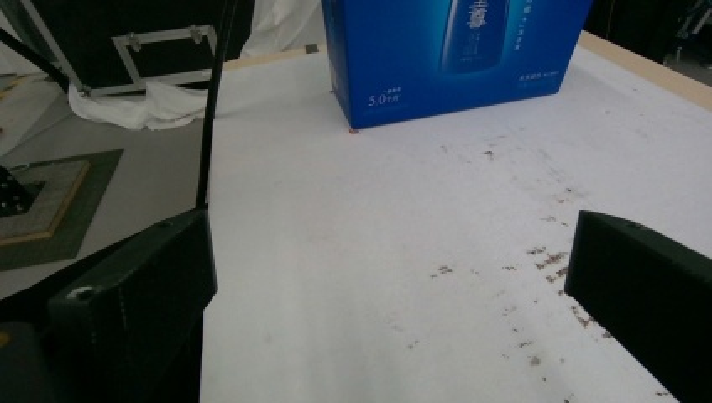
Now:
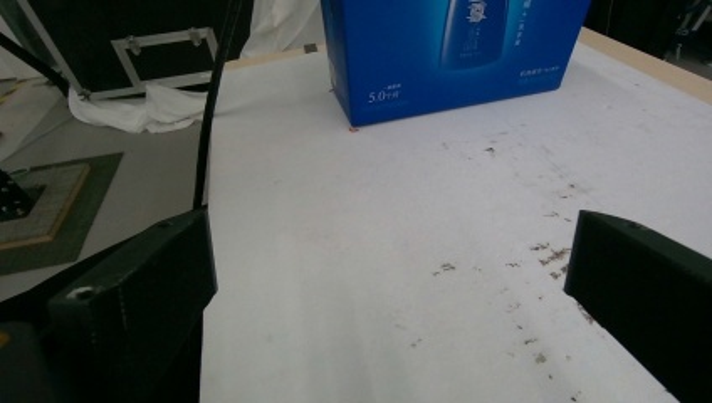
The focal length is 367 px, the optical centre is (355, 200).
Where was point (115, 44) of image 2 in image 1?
[115, 41]
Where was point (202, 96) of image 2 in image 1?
[202, 94]
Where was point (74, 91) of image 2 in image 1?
[74, 87]
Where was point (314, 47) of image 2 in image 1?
[315, 48]
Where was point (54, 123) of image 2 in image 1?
[54, 119]
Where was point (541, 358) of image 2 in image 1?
[536, 361]
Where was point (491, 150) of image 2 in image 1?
[489, 153]
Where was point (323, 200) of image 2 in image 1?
[323, 202]
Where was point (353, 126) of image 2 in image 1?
[353, 128]
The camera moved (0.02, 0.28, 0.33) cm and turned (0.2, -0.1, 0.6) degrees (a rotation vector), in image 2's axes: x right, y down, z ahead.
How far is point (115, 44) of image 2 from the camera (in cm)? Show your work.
Same point in image 1: (115, 41)
Lens distortion: small
Without the rotation = (115, 41) rotated by (-0.2, 0.1, -0.6) degrees = (115, 45)
Shift in y = 45 - 44 = 1 px, too small to triangulate
Depth by eye ≈ 159.0 cm
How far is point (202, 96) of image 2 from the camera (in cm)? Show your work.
Same point in image 1: (202, 94)
Lens distortion: small
Without the rotation = (202, 94) rotated by (-0.2, 0.1, -0.6) degrees = (202, 97)
Shift in y = 97 - 96 = 1 px, too small to triangulate
Depth by eye ≈ 170.3 cm
